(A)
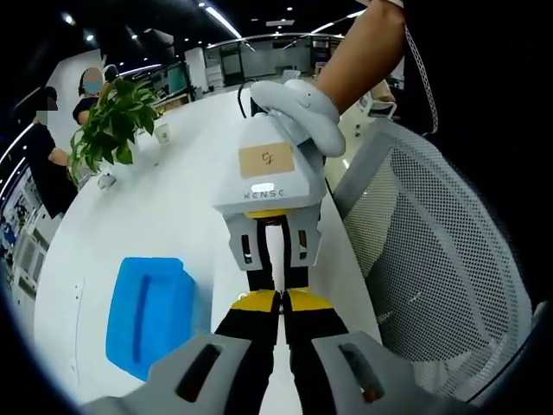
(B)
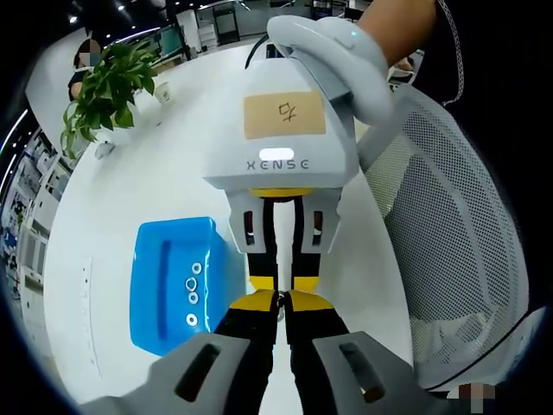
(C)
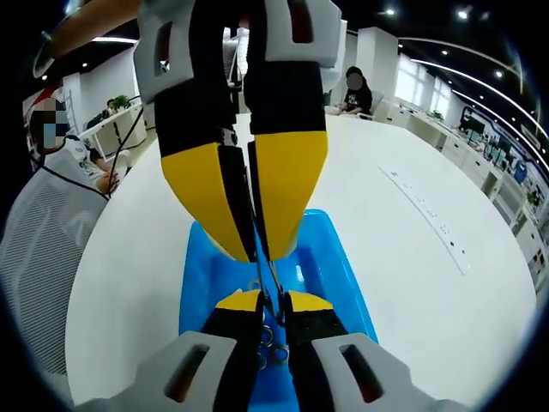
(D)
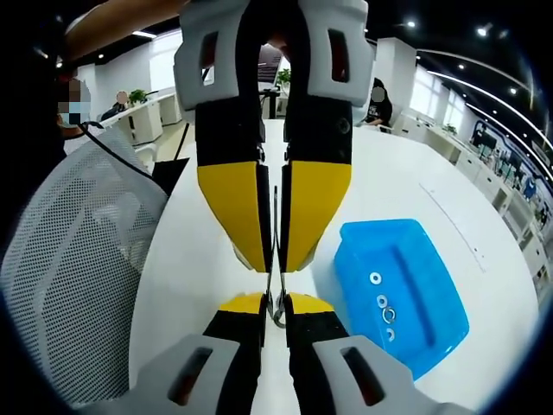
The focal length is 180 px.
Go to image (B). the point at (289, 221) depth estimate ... 0.246 m.
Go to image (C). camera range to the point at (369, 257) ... 0.187 m.
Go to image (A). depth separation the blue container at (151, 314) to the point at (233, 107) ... 0.665 m.
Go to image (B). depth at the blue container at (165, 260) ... 0.222 m.
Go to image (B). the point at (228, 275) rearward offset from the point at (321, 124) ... 0.162 m.
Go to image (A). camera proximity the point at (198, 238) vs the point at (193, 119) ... The point at (198, 238).
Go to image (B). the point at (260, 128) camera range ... 0.052 m.
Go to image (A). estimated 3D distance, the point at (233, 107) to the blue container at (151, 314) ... 0.960 m.
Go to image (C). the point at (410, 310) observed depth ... 0.132 m.
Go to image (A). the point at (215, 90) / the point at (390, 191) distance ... 6.334 m.
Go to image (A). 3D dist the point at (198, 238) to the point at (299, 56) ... 6.506 m.
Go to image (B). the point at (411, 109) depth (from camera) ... 0.190 m.
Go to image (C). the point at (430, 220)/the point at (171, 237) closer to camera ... The point at (171, 237).
